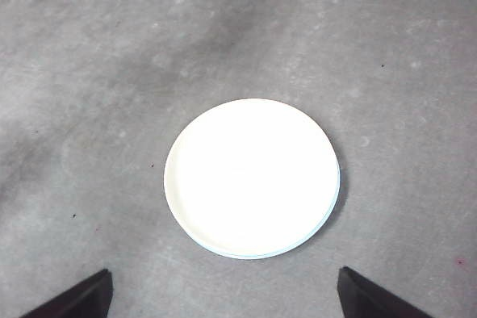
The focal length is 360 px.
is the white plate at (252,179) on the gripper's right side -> yes
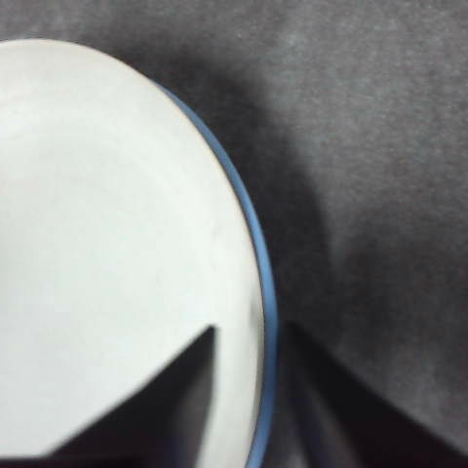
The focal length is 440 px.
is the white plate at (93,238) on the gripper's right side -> no
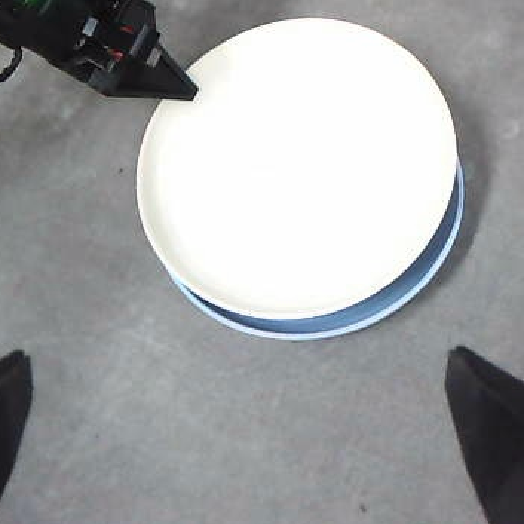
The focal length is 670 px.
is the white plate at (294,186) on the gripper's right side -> yes
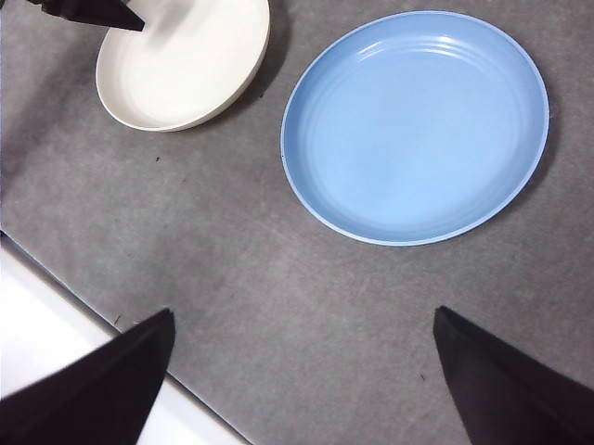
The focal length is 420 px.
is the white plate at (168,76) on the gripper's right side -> no
